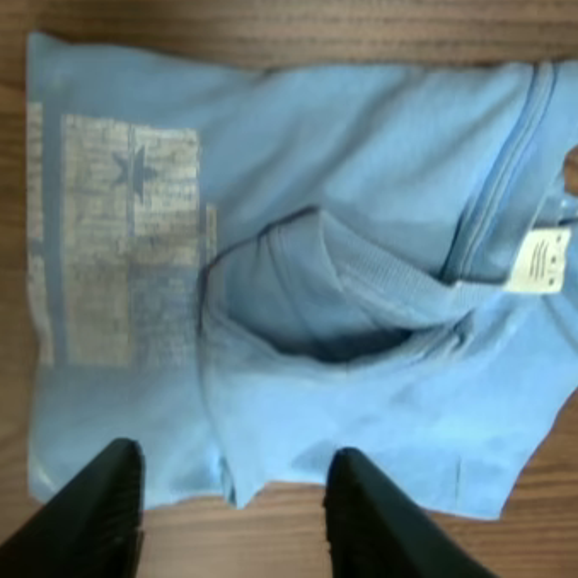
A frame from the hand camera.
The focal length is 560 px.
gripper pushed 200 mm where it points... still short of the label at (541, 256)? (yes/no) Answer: No
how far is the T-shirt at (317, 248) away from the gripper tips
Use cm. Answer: 12.4 cm
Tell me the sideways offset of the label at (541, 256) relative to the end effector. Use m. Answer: 0.119 m to the right
